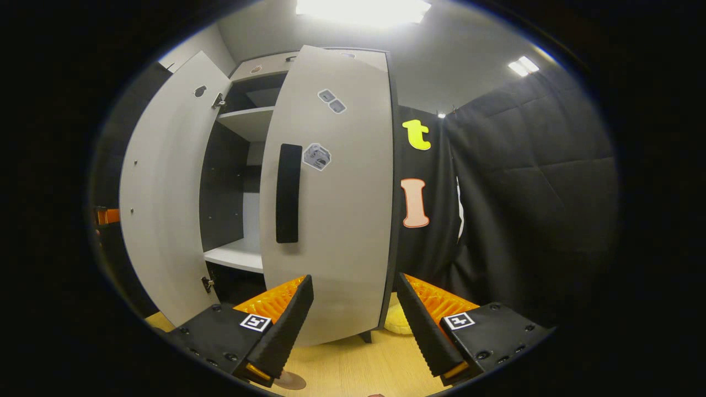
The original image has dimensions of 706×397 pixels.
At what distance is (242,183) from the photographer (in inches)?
22.93

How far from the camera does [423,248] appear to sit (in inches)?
36.82

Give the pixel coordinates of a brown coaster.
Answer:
(291,380)

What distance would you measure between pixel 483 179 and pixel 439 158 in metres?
0.359

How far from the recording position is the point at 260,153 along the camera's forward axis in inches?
24.01

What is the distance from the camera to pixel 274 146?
0.254 metres

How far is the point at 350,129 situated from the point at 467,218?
950 mm

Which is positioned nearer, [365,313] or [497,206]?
[365,313]

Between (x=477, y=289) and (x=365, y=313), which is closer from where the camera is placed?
(x=365, y=313)

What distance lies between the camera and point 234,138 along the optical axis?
47.2cm

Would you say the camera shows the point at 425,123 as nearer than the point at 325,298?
No

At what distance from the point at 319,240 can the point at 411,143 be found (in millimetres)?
981

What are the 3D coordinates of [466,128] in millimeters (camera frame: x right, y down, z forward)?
(725, -535, 863)

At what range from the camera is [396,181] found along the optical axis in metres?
0.342

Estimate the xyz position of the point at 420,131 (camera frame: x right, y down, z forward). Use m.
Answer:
(0.457, -0.548, 1.058)

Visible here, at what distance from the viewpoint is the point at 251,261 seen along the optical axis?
0.387m

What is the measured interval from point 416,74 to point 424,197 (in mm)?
1465

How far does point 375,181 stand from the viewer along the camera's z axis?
322mm
